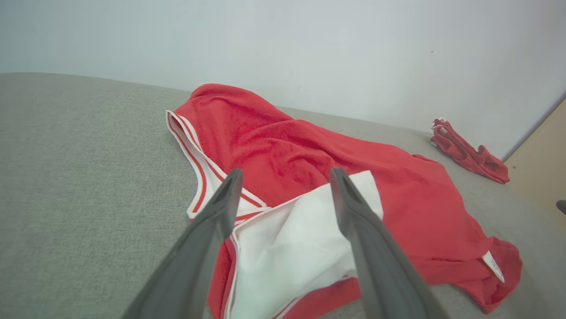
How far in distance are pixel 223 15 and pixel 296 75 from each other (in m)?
0.225

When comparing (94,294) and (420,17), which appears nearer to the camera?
(94,294)

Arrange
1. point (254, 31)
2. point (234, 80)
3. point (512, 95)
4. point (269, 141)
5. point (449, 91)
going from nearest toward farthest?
point (269, 141) → point (254, 31) → point (234, 80) → point (449, 91) → point (512, 95)

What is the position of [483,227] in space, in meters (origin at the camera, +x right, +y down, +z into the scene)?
(0.289, 0.108, 0.297)

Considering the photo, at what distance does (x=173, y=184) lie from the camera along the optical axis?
0.203 m

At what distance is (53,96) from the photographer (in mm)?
271

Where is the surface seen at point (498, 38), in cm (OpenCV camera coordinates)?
(70.6, -37.3, 66.1)

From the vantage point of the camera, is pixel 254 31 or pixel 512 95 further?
pixel 512 95

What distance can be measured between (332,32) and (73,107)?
0.540 meters

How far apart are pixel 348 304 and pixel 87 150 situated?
27.8 cm

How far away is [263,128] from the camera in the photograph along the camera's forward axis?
265 mm

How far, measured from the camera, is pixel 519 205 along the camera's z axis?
1.318 ft

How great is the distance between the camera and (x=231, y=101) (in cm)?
26.6

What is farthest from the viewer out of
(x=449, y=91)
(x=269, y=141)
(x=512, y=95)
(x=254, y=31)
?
(x=512, y=95)

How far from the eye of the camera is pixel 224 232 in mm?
83

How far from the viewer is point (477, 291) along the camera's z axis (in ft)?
0.681

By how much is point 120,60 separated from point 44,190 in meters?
0.420

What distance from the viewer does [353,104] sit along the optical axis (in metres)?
0.687

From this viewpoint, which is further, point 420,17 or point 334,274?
point 420,17

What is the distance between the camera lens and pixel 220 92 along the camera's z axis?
270 millimetres

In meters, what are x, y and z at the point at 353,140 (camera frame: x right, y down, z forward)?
(0.109, -0.019, 0.331)

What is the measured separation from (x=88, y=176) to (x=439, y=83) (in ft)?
3.011

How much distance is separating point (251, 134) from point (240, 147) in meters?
0.024
